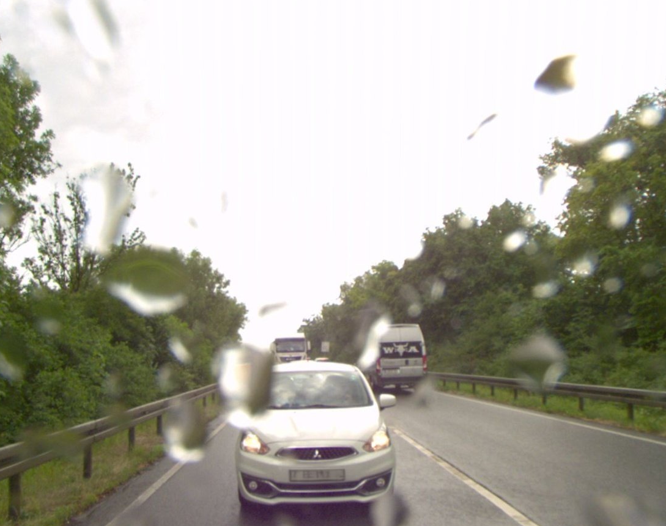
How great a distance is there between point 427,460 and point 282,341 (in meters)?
33.0

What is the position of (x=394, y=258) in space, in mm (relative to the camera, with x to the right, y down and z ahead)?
(5688, -150, 55307)

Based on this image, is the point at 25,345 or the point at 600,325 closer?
the point at 25,345

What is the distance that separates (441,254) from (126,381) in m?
27.1

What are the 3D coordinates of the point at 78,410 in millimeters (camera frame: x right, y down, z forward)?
(-5257, 3000, 10793)

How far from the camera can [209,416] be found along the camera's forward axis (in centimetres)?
1521

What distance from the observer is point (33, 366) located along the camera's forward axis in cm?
1064

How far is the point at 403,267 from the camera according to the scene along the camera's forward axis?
47512mm

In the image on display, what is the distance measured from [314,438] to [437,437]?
6355 millimetres

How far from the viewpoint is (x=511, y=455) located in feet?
28.9

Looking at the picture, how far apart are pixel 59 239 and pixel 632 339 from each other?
21.9 metres

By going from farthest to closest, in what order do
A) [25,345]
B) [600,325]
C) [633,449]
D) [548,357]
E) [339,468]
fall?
[548,357], [600,325], [25,345], [633,449], [339,468]

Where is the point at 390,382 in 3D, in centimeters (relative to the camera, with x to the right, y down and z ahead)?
(204, 440, 2009)

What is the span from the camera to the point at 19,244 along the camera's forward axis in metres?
17.8

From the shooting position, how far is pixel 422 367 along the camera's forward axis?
20.4 metres

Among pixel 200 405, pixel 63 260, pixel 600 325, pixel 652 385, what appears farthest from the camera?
pixel 63 260

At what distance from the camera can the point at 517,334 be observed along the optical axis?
2347cm

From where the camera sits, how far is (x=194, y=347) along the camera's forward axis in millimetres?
27971

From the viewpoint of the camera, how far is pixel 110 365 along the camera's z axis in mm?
13950

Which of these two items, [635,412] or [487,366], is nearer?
[635,412]

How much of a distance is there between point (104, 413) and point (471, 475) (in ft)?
28.4

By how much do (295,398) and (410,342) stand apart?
12953 millimetres

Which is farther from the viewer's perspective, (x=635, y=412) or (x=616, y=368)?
(x=616, y=368)
